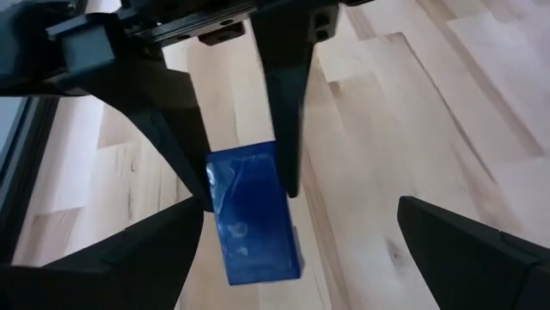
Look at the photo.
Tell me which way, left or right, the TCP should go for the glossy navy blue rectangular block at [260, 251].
Left!
